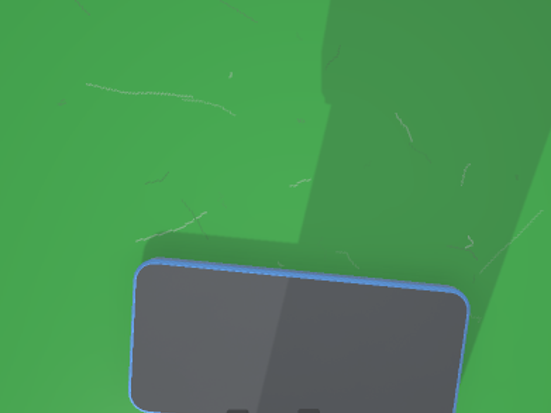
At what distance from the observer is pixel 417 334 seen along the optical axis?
181 millimetres

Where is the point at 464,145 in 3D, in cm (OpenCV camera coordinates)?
(8.7, -2.8, 18.3)

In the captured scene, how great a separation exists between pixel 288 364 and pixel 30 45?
188 mm

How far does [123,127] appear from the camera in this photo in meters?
0.200

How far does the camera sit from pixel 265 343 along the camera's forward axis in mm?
189

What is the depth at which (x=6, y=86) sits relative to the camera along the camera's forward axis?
0.671 ft

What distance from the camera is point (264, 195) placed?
194 millimetres

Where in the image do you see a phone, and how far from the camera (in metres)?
(296, 347), 0.187 metres

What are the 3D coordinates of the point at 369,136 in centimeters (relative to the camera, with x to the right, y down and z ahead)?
(4.4, -3.2, 18.7)

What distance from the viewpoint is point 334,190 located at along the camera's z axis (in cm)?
19.0

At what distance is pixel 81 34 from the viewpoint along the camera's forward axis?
0.655ft

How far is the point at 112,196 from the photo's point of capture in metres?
0.202
